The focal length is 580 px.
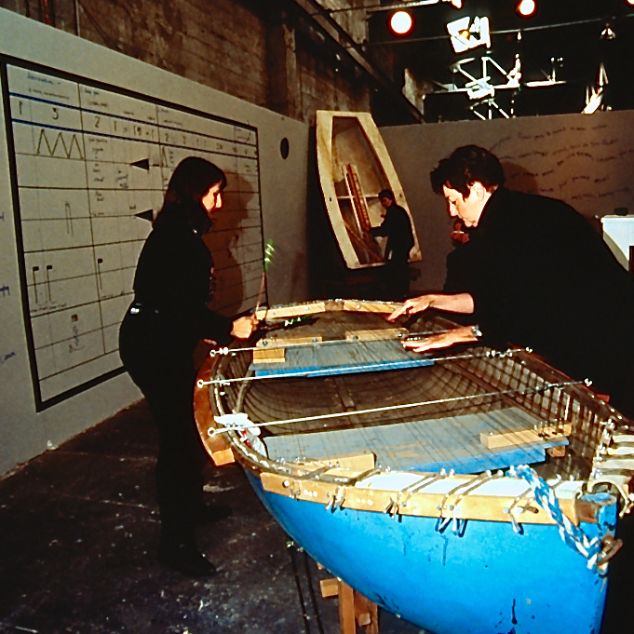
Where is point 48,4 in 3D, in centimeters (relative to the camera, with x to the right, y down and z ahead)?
(-158, -185, 341)

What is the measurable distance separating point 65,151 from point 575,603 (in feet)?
10.1

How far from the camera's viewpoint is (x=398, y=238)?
6.30 m

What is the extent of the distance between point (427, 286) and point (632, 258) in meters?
4.24

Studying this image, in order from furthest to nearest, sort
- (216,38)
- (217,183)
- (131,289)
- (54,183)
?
(216,38)
(131,289)
(54,183)
(217,183)

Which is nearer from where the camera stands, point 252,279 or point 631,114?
point 252,279

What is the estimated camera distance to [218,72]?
5661 millimetres

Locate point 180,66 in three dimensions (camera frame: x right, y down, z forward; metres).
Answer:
(-1.18, -2.16, 4.99)

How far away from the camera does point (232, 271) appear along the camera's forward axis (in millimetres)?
5170

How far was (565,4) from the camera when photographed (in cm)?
879

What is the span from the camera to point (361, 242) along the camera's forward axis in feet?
22.9

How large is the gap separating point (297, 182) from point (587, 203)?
3.70 meters

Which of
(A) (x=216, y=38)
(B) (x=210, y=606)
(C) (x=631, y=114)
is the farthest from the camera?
(C) (x=631, y=114)

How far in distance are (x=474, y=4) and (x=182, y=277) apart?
8.28m

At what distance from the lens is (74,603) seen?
1.88 m

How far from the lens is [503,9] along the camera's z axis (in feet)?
30.0

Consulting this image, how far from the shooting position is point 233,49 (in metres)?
6.01

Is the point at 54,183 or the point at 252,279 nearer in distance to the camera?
the point at 54,183

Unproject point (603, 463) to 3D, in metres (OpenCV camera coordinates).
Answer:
(0.63, 0.32, 1.28)

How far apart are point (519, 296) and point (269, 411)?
110 centimetres

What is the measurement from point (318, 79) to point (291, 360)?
6.80 meters

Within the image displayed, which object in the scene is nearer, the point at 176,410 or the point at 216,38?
the point at 176,410

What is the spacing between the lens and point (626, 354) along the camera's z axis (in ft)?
6.93
